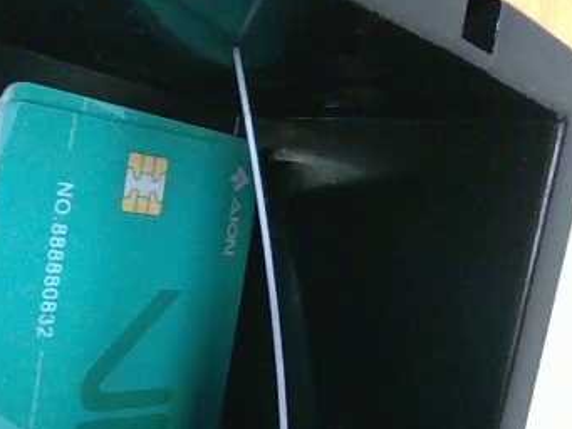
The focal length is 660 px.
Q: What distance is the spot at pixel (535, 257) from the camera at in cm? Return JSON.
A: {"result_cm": 9.4}
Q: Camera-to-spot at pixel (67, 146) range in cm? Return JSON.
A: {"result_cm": 10.8}
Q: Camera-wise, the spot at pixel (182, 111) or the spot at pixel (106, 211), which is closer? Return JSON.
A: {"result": "spot at pixel (106, 211)"}
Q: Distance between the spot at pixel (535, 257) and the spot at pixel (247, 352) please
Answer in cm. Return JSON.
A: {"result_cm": 6.4}
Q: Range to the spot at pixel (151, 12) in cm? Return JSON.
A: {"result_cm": 8.1}
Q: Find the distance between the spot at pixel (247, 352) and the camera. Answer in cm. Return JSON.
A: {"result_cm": 13.5}
